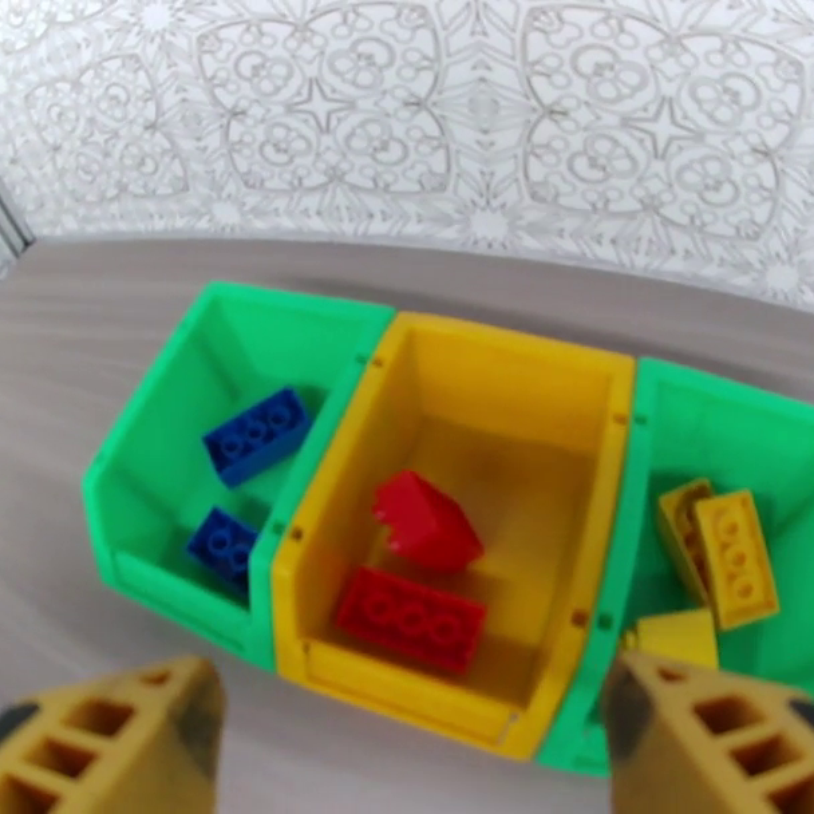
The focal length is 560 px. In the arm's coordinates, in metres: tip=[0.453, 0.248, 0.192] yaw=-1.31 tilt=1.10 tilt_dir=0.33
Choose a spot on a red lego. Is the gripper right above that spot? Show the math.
Red lego: at (425, 520)
Spot straight below the gripper: (471, 726)
Offset right in the image: about -0.016 m
Offset up in the image: about 0.091 m
Image right, in the arm's axes = (cos(yaw), sin(yaw)) = (cos(-1.31), sin(-1.31)) = (0.258, -0.966)
Image up, in the arm's axes = (-sin(yaw), cos(yaw)) = (0.966, 0.258)
Move = offset right * image right + offset up * image up = -0.016 * (0.258, -0.966) + 0.091 * (0.966, 0.258) = (0.084, 0.039) m
Target = tip + move = (0.453, 0.248) + (0.084, 0.039) = (0.537, 0.287) m
Length of the move = sqrt(0.084^2 + 0.039^2) = 0.093 m
Lined up (within 0.02 m)? 0.093 >= 0.02, so no
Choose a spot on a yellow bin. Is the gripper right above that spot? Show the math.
Yellow bin: at (510, 343)
Spot straight below the gripper: (471, 726)
Offset right in the image: about 0.029 m
Offset up in the image: about 0.164 m
Image right, in the arm's axes = (cos(yaw), sin(yaw)) = (cos(-1.31), sin(-1.31)) = (0.258, -0.966)
Image up, in the arm's axes = (-sin(yaw), cos(yaw)) = (0.966, 0.258)
Move = offset right * image right + offset up * image up = 0.029 * (0.258, -0.966) + 0.164 * (0.966, 0.258) = (0.166, 0.014) m
Target = tip + move = (0.453, 0.248) + (0.166, 0.014) = (0.619, 0.262) m
Length of the move = sqrt(0.166^2 + 0.014^2) = 0.167 m
Lined up (within 0.02 m)? 0.167 >= 0.02, so no
